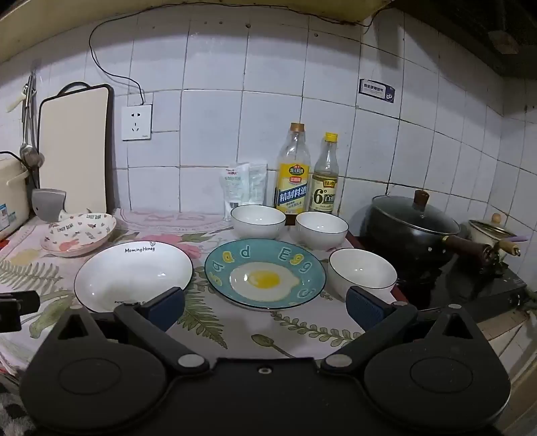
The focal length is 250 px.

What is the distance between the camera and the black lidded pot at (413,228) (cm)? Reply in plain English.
That's 45 centimeters.

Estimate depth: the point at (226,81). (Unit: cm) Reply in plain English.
It's about 53 centimeters away.

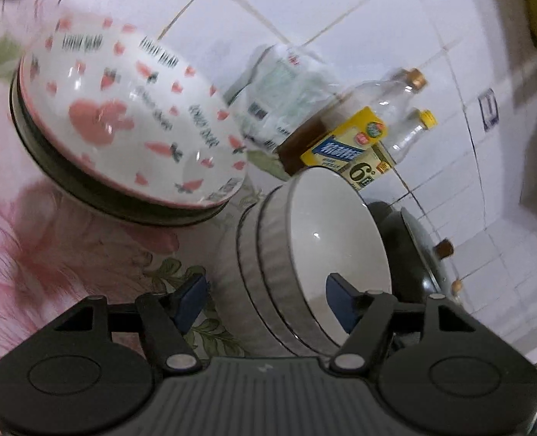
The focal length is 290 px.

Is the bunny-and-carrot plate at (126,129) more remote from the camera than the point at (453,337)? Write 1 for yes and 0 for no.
1

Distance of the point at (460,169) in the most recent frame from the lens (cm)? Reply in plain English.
I'd say 60 centimeters.

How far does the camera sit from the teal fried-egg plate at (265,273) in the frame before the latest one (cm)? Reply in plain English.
I'd say 43 centimeters.

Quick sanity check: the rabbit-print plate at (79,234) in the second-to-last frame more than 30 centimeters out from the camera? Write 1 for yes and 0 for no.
1

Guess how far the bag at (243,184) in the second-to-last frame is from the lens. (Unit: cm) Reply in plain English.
Its depth is about 61 centimeters.

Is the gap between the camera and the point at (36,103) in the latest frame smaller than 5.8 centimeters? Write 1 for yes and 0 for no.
0

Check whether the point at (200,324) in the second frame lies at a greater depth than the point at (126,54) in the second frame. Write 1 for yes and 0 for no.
0

